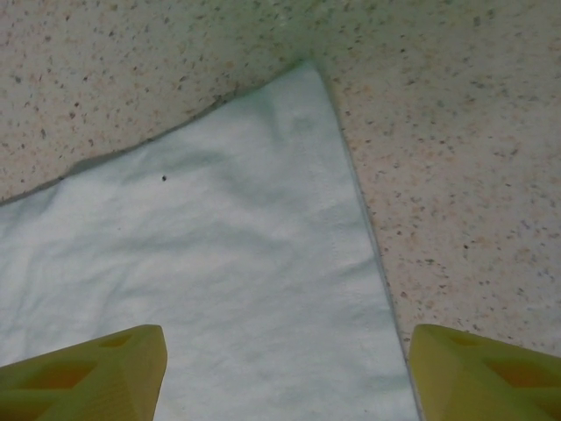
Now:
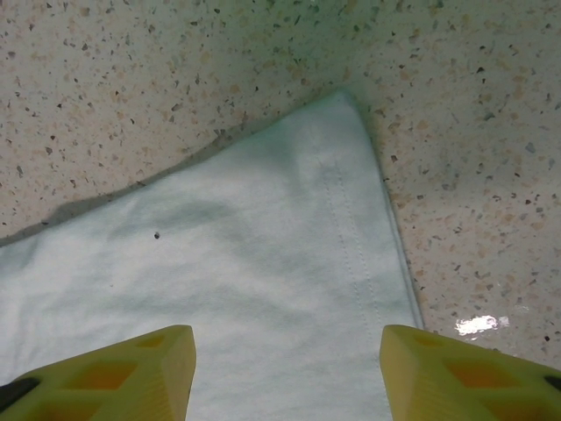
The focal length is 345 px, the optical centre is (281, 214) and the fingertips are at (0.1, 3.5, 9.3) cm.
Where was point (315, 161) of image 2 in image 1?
[290, 116]
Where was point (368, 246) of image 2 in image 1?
[332, 179]
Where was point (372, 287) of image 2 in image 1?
[336, 212]
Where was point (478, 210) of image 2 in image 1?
[409, 149]
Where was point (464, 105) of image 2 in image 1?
[393, 74]
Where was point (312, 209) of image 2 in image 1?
[289, 152]
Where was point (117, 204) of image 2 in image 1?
[130, 155]
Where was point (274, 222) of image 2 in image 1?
[260, 164]
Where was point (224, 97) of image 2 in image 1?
[222, 71]
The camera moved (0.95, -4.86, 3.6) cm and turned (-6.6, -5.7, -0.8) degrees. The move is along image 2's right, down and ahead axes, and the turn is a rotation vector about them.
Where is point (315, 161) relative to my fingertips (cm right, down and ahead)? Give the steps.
Match in image 1: (290, 116)
Lens distortion: small
Corrected for the turn = (290, 116) rotated by (6.6, 5.7, 0.8) degrees = (327, 71)
Shift in y = 71 − 161 = -90 px
Pixels from centre = 71 − 214 = -143 px
Depth = (focal length × move down − pixels from centre × move ahead) ÷ shift = (345 × (-4.86) − (-143) × 3.6) ÷ (-90) = (-1676.7 − (-514.8)) ÷ (-90) = -1161.9 ÷ (-90) = 12.9 cm
Right of the camera = (x − centre x) × depth ÷ focal length = (315 − 281) × 12.9 ÷ 345 = 1.3 cm
Down from the camera = (y − centre y) × depth ÷ focal length = (161 − 214) × 12.9 ÷ 345 = -2.0 cm
Offset = (right, down, depth) − fingertips = (1.3, -2.0, 12.9) − (0.1, 3.5, 9.3) = (1.2, -5.5, 3.6) cm
Between the fingers? no
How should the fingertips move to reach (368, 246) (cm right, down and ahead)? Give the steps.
Match in image 1: (332, 179)
Lens distortion: small
Corrected for the turn = (332, 179) rotated by (6.6, 5.7, 0.8) degrees = (370, 138)
Shift in y = 138 − 246 = -108 px
Pixels from centre = 138 − 214 = -76 px
Depth = (focal length × move down − pixels from centre × move ahead) ÷ shift = (345 × (-4.86) − (-76) × 3.6) ÷ (-108) = (-1676.7 − (-273.6)) ÷ (-108) = -1403.1 ÷ (-108) = 13.0 cm
Right of the camera = (x − centre x) × depth ÷ focal length = (368 − 281) × 13.0 ÷ 345 = 3.3 cm
Down from the camera = (y − centre y) × depth ÷ focal length = (246 − 214) × 13.0 ÷ 345 = 1.2 cm
Offset = (right, down, depth) − fingertips = (3.3, 1.2, 13.0) − (0.1, 3.5, 9.3) = (3.2, -2.3, 3.7) cm
Between the fingers? no
